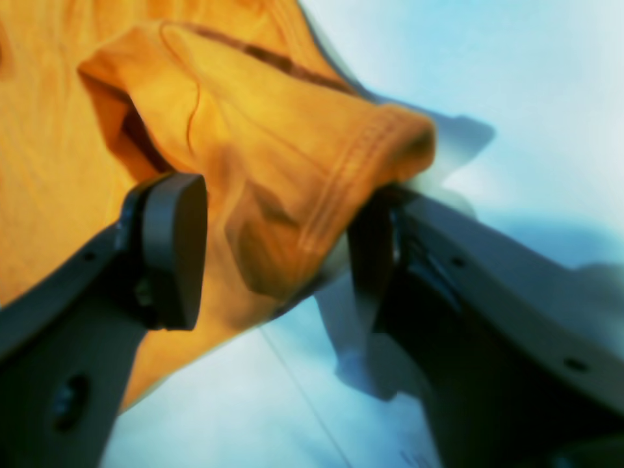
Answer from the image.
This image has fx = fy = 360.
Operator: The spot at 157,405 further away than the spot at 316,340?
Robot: yes
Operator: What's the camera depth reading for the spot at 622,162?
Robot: The spot at 622,162 sits about 7.9 centimeters away.
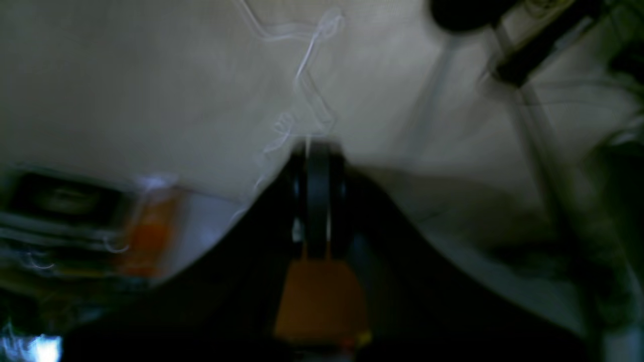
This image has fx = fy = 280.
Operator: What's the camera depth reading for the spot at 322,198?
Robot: The spot at 322,198 sits about 9.2 centimeters away.
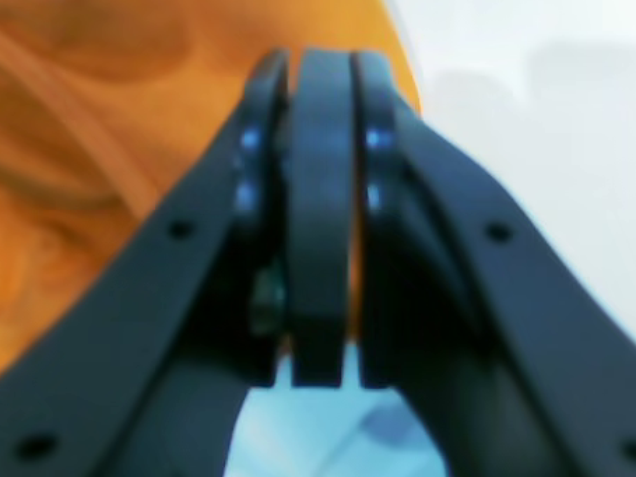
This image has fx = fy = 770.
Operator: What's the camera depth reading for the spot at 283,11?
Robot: The spot at 283,11 sits about 21.3 centimeters away.
